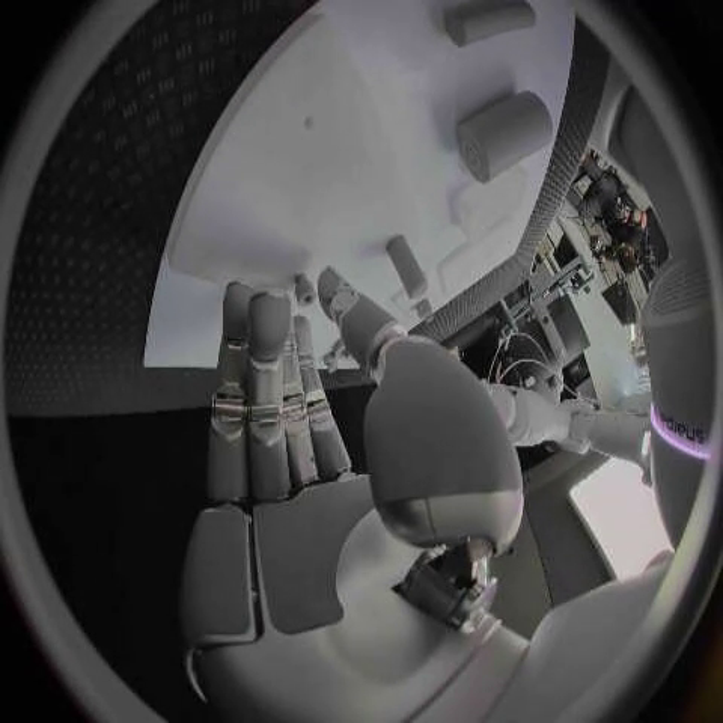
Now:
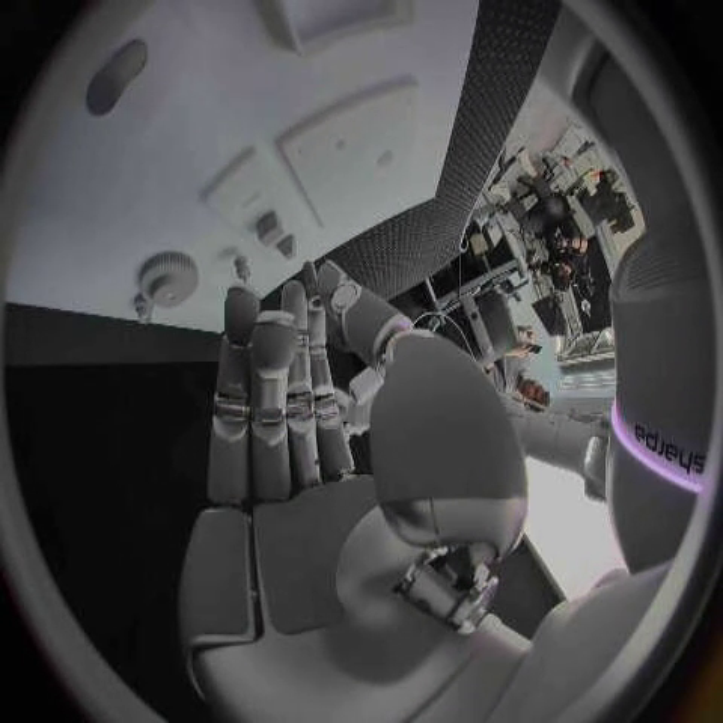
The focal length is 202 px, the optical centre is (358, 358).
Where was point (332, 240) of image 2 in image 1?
[448, 298]
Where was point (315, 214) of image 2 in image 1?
[444, 289]
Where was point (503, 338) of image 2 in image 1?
[576, 338]
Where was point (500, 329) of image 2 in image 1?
[572, 329]
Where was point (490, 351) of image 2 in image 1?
[563, 353]
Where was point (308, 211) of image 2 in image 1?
[441, 289]
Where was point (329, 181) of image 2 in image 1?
[457, 272]
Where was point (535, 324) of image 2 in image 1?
[607, 316]
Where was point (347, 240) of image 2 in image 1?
[456, 295]
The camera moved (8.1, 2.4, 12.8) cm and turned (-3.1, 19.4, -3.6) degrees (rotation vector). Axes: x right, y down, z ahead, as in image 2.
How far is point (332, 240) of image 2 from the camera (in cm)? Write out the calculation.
In image 1: (448, 298)
Lens distortion: too large to triangulate
Estimated depth: about 24.5 cm
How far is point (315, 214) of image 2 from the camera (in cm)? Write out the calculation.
In image 1: (444, 289)
Lens distortion: too large to triangulate
Estimated depth: about 18.8 cm
